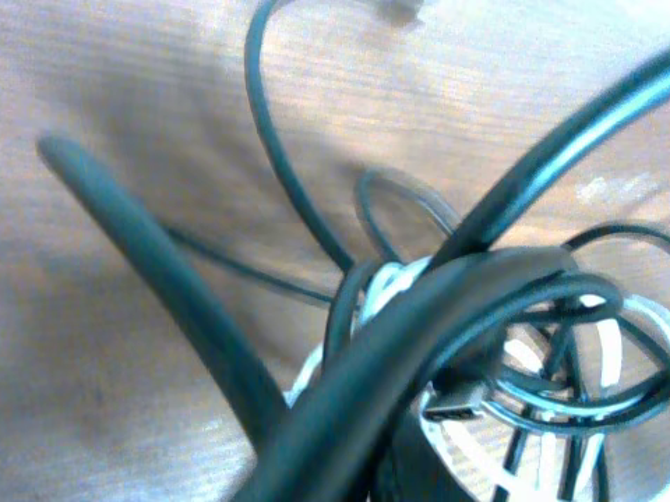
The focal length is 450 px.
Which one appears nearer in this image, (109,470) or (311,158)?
(109,470)

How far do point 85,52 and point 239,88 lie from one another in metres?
0.05

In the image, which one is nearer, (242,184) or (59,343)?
(59,343)

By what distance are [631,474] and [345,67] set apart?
25.0 cm

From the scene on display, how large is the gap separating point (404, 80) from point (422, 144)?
3.4 centimetres

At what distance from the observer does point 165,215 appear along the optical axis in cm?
15.4

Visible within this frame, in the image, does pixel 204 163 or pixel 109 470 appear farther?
pixel 204 163

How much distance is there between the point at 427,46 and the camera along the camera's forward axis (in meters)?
0.24

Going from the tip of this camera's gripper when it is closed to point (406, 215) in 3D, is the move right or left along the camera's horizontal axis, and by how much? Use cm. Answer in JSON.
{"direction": "right", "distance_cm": 2.9}

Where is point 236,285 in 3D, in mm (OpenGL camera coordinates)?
(-34, -12, -159)

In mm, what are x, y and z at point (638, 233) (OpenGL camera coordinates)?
(194, 11, -280)

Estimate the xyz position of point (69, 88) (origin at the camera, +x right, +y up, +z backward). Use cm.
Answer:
(-8.7, 5.3, -15.1)

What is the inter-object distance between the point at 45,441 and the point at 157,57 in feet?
0.43

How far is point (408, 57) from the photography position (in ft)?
0.74

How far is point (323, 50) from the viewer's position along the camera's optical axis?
20.3 centimetres

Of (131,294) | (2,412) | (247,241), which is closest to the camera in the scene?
(2,412)

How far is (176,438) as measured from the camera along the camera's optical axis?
5.49 inches

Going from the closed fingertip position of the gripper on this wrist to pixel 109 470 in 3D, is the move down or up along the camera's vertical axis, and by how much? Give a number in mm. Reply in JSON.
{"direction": "down", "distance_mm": 29}

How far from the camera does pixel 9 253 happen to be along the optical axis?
0.13m

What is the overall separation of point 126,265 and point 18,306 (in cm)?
3.0

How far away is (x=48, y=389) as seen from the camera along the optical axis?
0.422 ft

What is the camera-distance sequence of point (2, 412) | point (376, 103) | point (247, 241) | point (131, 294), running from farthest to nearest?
1. point (376, 103)
2. point (247, 241)
3. point (131, 294)
4. point (2, 412)

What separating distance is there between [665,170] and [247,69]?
310 mm

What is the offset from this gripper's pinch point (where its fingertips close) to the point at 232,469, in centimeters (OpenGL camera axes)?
(-3.5, -3.6, -4.9)

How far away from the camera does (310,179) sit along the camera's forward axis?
0.602 feet

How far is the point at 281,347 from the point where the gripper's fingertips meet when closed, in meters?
0.07

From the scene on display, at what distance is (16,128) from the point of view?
0.462 ft
